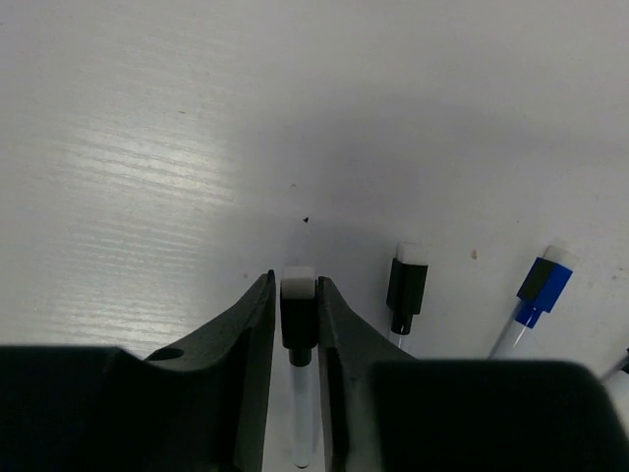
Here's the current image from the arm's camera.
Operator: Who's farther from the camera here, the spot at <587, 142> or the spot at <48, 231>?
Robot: the spot at <587, 142>
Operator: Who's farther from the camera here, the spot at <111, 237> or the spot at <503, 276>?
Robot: the spot at <503, 276>
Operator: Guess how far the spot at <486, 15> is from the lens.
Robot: about 0.161 m
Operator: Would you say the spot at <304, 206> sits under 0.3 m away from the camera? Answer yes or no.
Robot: yes
